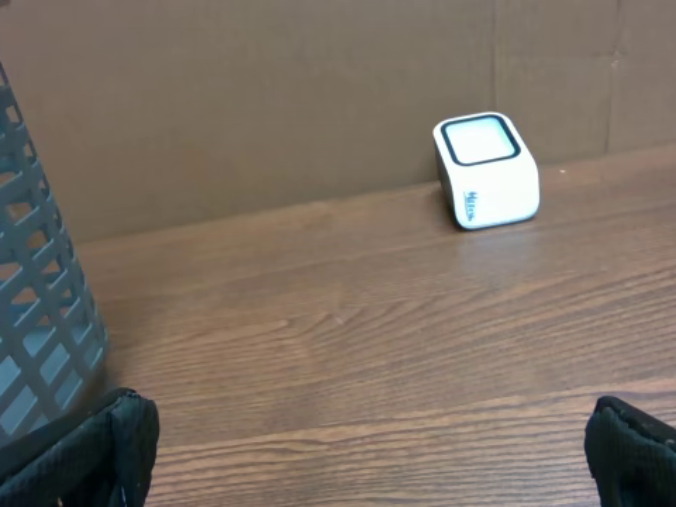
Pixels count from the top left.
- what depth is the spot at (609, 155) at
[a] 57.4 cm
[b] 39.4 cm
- [a] 57.4 cm
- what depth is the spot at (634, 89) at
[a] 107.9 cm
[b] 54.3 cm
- [b] 54.3 cm
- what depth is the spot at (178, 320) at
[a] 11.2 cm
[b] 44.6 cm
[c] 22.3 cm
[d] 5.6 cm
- [b] 44.6 cm
